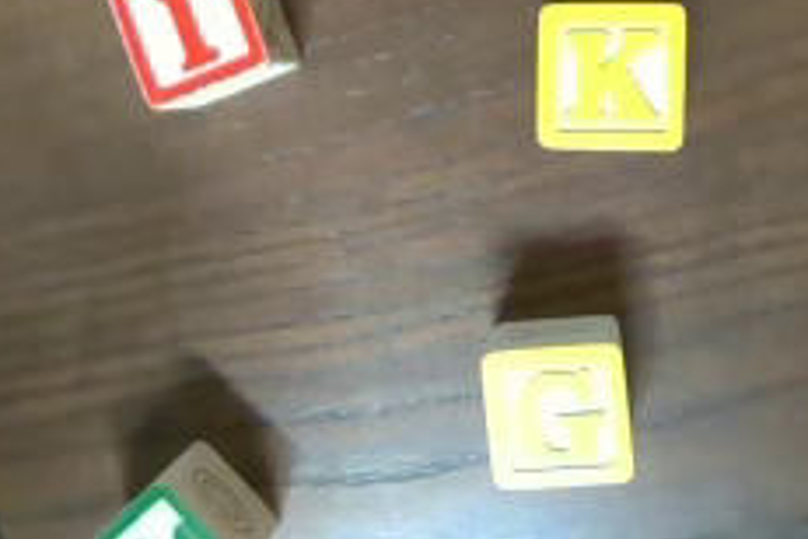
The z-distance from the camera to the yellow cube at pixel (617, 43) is 9.3 in.
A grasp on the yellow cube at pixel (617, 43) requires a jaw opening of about 1.2 in.
